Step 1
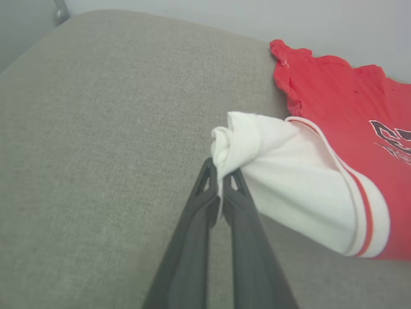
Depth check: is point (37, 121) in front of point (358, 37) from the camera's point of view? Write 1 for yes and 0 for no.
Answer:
1
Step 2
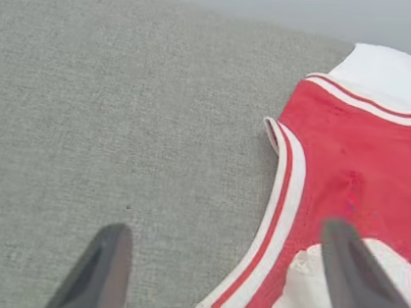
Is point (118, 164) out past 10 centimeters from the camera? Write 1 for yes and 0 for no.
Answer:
1
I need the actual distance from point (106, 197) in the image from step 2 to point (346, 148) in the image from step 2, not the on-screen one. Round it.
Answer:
I get 15 centimeters.
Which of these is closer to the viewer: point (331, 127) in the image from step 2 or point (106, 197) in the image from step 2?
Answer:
Looks like point (106, 197) in the image from step 2.
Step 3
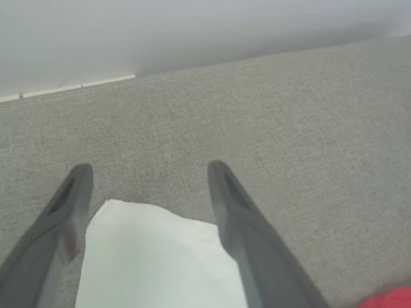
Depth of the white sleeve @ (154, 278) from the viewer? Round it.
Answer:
19 centimeters from the camera.
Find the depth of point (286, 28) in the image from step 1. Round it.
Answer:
It's roughly 49 centimeters from the lens.
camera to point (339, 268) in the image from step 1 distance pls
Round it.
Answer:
The depth is 18 centimeters.
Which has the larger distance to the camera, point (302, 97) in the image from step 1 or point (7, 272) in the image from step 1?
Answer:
I think point (302, 97) in the image from step 1.
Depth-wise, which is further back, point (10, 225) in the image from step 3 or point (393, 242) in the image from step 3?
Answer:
Point (393, 242) in the image from step 3 is further.
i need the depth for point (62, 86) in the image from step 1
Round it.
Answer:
I'd say 26 centimeters.
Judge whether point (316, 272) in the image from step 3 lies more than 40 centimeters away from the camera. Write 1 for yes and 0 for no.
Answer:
0
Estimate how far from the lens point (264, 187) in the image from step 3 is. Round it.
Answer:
That's 25 centimeters.
